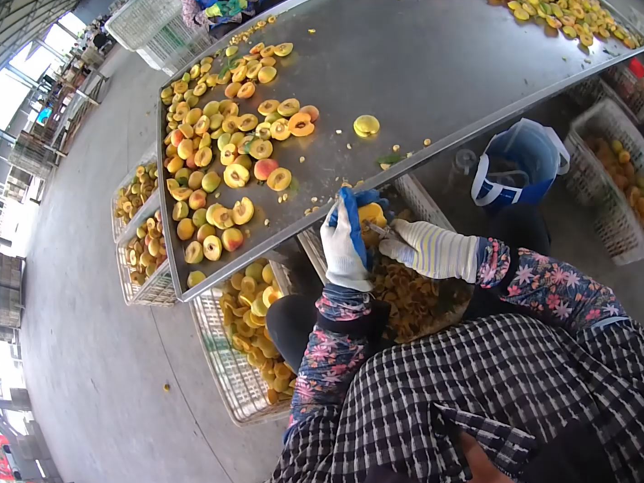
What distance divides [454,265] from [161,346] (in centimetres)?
151.5

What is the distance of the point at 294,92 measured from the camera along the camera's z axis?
31.50 inches

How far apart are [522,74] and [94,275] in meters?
2.925

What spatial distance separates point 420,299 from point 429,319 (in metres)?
0.071

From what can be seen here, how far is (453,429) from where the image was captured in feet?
0.607

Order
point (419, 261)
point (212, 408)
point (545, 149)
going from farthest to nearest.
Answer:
point (212, 408) → point (545, 149) → point (419, 261)

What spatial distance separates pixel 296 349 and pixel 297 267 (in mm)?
451

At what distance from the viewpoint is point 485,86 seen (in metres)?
0.594

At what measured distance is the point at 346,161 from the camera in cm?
65.7

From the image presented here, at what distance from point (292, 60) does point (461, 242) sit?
909 mm

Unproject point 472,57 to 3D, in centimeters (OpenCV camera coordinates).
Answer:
(44.7, -56.4, 62.8)

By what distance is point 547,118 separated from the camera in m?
0.770

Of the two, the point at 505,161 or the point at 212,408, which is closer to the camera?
the point at 505,161

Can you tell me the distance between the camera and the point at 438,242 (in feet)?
1.110

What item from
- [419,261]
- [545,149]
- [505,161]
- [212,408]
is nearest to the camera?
[419,261]

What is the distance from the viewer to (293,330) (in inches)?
18.88

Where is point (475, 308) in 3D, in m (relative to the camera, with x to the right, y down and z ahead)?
(0.315, 0.139, 0.504)

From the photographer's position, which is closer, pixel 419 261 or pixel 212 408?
pixel 419 261

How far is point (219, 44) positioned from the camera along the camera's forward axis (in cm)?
108.9

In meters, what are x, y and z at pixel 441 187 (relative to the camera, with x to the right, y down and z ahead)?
(0.447, -0.206, 0.973)

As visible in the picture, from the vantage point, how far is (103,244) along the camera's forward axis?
6.074 ft

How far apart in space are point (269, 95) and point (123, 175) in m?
1.910

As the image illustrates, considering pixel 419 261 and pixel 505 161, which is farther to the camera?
pixel 505 161
